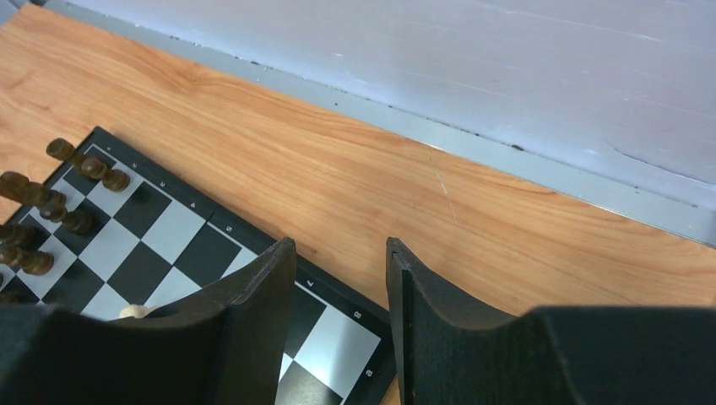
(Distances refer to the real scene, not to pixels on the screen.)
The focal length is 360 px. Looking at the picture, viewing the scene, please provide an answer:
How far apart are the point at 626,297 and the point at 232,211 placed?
0.23 metres

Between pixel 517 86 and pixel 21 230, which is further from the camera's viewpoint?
pixel 21 230

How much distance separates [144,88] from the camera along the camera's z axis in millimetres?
312

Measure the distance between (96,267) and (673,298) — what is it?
326mm

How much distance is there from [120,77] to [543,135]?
0.35m

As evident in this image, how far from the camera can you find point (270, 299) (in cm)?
10.1

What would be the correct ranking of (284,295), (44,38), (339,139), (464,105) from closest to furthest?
(284,295) → (464,105) → (339,139) → (44,38)

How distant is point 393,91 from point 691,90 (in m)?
0.15

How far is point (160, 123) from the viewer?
292mm

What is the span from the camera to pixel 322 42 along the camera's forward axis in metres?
0.24

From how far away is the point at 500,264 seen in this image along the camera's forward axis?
19.9 centimetres

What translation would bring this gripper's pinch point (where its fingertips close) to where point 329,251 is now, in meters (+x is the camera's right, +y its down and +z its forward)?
(-0.009, 0.011, 0.072)

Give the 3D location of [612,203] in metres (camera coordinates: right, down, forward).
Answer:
(0.147, 0.002, 0.205)

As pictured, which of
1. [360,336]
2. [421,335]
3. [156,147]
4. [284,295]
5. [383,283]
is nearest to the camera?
[421,335]

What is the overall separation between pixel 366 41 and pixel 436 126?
7.1 cm

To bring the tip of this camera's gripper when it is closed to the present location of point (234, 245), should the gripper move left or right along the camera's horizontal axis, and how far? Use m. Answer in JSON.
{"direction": "left", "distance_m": 0.066}

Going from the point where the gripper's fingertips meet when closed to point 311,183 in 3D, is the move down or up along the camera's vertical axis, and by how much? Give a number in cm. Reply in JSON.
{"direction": "up", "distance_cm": 3.1}

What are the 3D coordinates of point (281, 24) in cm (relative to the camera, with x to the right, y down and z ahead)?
(-5.0, -11.9, 24.6)

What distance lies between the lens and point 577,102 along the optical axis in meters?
0.18

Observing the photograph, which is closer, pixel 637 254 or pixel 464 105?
pixel 637 254

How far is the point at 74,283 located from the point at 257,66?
0.659 ft

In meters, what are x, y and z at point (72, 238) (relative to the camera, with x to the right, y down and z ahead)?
(-0.191, 0.026, 0.243)

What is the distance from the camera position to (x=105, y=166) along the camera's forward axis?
23.8cm

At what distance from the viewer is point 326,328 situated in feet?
0.61

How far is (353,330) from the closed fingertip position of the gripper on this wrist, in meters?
0.06

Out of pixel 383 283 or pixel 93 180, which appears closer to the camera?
pixel 383 283

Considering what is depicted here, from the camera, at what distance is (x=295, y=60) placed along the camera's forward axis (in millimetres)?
274
